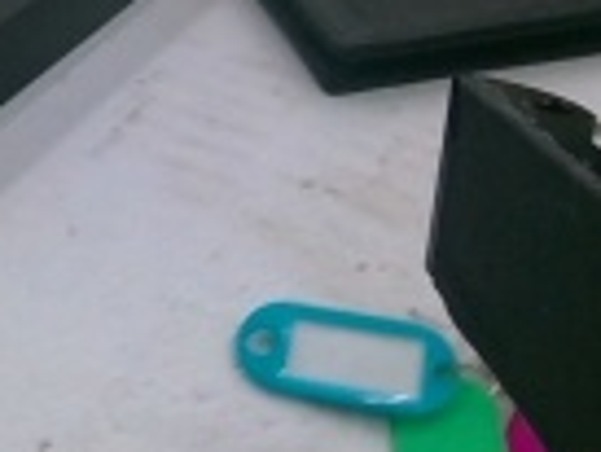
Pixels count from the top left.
How far away does the spot at column 261, row 125 sit from the point where this was shot? 11.3 in
In terms of distance to the camera, which is greater: the spot at column 164, row 24 or the spot at column 388, row 217? the spot at column 164, row 24
How much distance separates the camera from the spot at column 379, row 195? 10.8 in
